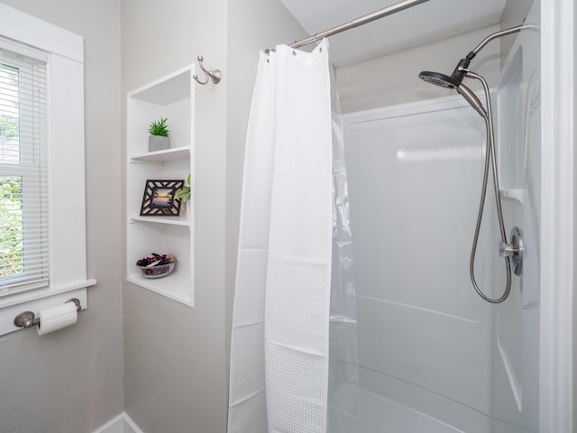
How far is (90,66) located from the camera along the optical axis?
1.20 m

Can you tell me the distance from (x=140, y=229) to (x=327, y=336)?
1154mm

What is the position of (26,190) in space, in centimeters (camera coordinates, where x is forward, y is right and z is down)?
(104, -112, -11)

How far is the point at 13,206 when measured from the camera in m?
1.01

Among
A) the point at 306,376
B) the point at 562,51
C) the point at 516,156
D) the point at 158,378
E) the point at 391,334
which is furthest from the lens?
the point at 391,334

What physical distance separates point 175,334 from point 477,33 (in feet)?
7.05

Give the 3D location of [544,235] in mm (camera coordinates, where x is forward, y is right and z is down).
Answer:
(465, 494, 37)

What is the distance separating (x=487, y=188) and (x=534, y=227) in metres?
0.63

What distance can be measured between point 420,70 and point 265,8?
0.92 meters

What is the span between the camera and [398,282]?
1.48 meters

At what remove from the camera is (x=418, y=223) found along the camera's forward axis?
1.41m

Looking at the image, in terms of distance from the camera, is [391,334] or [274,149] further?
[391,334]

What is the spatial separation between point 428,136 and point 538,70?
73 cm

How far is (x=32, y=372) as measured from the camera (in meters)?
1.07

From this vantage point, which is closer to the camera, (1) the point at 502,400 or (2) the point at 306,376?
(2) the point at 306,376

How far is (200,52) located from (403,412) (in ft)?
7.10

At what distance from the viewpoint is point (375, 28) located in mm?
1284

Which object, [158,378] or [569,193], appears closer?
[569,193]

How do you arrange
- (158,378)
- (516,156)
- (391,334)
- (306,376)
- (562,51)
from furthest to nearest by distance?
(391,334), (158,378), (516,156), (306,376), (562,51)

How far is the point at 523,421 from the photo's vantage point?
0.83 metres

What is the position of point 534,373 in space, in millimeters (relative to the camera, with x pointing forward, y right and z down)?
(707, 720, 459)

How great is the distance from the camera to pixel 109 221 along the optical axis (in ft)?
4.27

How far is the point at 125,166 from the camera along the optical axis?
51.2 inches
